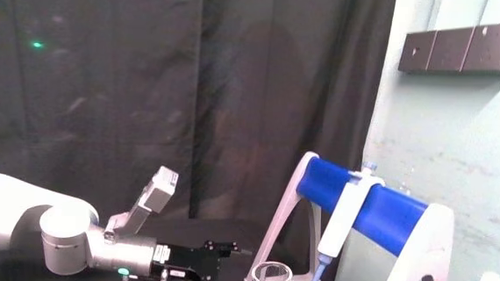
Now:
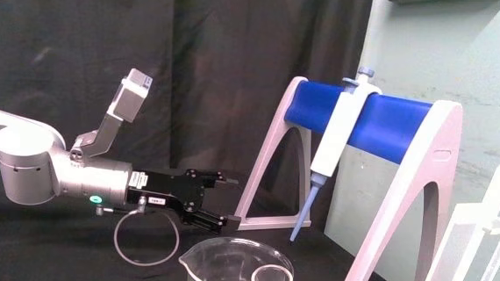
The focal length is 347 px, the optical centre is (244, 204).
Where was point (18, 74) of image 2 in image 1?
[57, 136]
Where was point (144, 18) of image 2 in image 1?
[171, 87]
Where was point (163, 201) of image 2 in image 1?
[183, 274]
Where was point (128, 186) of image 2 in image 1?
[152, 260]
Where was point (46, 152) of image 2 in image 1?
[84, 232]
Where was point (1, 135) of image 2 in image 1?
[47, 217]
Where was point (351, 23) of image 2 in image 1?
[362, 88]
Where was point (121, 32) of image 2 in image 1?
[150, 100]
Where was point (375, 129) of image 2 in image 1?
[376, 218]
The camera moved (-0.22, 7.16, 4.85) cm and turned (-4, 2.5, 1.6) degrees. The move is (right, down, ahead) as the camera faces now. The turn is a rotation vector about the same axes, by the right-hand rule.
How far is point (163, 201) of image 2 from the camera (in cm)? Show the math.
Match in image 1: (183, 274)
Lens distortion: small
Without the rotation = (183, 274) rotated by (4, -2.5, -1.6) degrees = (170, 251)
Disparity in y = 251 - 201 = 50 px
Pixels from centre = 251 - 204 = 47 px
Depth = (focal length × move down - pixels from centre × move ahead) / disparity = (347 × 7.16 - 47 × 4.85) / 50 = (2484.52 - 227.95) / 50 = 2256.57 / 50 = 45.1 cm
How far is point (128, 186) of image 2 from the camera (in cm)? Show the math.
Match in image 1: (152, 260)
Lens distortion: small
Without the rotation = (152, 260) rotated by (4, -2.5, -1.6) degrees = (138, 239)
Disparity in y = 239 - 186 = 53 px
Pixels from centre = 239 - 204 = 35 px
Depth = (focal length × move down - pixels from centre × move ahead) / disparity = (347 × 7.16 - 35 × 4.85) / 53 = (2484.52 - 169.75) / 53 = 2314.77 / 53 = 43.7 cm
